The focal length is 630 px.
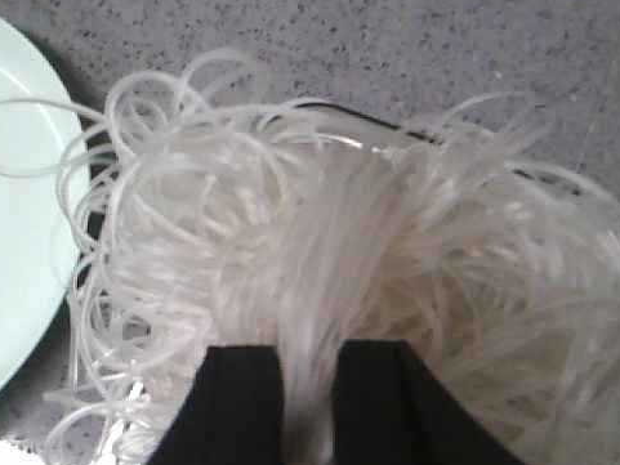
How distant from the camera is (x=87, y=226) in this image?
225mm

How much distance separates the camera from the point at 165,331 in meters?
0.164

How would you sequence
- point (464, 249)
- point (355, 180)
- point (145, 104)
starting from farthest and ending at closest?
point (145, 104), point (464, 249), point (355, 180)

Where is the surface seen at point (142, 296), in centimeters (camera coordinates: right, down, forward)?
(-4.5, 1.7, 16.9)

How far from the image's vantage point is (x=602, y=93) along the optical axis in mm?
258

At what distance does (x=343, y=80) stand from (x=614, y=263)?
12.2 centimetres

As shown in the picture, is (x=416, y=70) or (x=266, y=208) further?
(x=416, y=70)

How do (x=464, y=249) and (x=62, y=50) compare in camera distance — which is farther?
(x=62, y=50)

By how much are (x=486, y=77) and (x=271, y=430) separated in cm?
20.8

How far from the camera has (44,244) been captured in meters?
0.229

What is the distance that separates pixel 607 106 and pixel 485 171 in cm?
11.9

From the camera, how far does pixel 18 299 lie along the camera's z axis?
22.3 centimetres

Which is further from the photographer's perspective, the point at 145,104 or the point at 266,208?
the point at 145,104

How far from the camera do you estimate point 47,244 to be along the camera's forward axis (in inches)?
9.02

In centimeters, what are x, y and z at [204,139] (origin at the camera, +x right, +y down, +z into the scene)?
(-2.7, -2.4, 16.3)

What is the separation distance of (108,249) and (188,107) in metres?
0.082

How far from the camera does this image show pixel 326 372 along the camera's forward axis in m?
0.116

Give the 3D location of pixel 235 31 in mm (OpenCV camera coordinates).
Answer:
(-31, -84, 262)

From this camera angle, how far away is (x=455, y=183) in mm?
161

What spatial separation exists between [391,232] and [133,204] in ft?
0.234

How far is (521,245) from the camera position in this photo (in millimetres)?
171

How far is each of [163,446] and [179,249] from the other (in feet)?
0.256

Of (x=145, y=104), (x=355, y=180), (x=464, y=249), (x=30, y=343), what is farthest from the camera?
(x=145, y=104)
